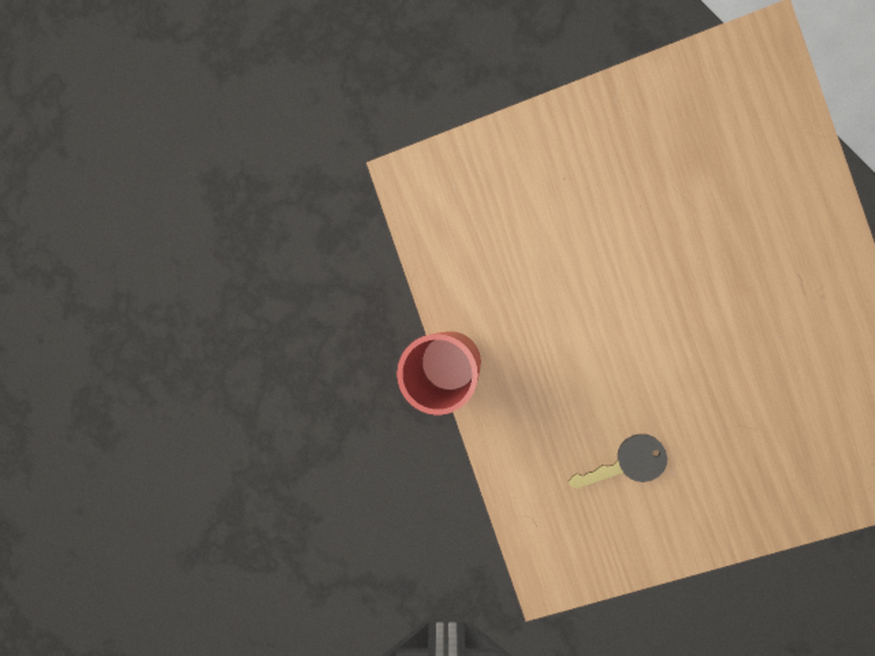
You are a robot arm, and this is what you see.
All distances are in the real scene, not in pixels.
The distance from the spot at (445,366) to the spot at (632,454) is 112 mm.
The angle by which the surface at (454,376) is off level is 0 degrees.
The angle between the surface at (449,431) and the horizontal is 0 degrees.
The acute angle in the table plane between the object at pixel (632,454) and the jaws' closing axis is 30 degrees.
